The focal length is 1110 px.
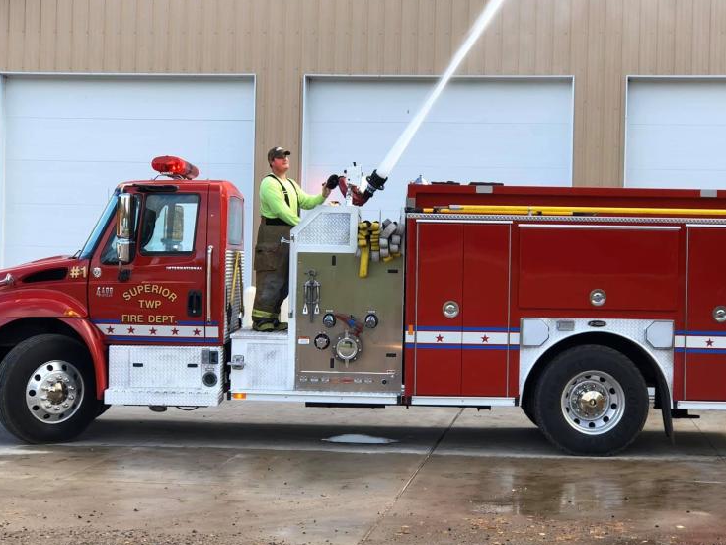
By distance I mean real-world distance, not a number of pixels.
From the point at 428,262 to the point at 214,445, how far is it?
2640mm

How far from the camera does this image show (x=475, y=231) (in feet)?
32.0

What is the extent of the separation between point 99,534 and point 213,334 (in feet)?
11.4

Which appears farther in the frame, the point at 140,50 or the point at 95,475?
the point at 140,50

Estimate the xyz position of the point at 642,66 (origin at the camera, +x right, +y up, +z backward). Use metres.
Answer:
(3.72, 2.73, -14.75)

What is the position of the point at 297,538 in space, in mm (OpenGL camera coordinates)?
(-388, -1583, -6626)

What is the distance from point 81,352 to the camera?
33.3ft

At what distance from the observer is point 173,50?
15619 mm

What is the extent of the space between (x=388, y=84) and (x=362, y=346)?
6.37 meters

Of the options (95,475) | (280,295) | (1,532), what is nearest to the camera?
(1,532)

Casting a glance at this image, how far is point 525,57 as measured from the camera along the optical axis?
14942mm

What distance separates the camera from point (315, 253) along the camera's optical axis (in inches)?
391

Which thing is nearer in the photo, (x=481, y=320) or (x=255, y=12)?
(x=481, y=320)

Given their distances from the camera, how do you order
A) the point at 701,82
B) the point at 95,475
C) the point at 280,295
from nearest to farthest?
the point at 95,475 → the point at 280,295 → the point at 701,82

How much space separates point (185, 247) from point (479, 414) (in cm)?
461

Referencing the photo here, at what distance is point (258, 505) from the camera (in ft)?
24.9

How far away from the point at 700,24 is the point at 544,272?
6.58 meters

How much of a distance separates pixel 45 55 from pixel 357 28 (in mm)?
4491

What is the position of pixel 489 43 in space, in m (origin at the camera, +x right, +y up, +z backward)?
(1.71, 3.09, -15.01)

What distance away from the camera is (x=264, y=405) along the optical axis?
1386cm

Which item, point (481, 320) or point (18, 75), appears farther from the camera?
point (18, 75)

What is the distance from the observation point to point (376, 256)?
388 inches

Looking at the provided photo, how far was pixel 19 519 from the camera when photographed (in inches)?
278
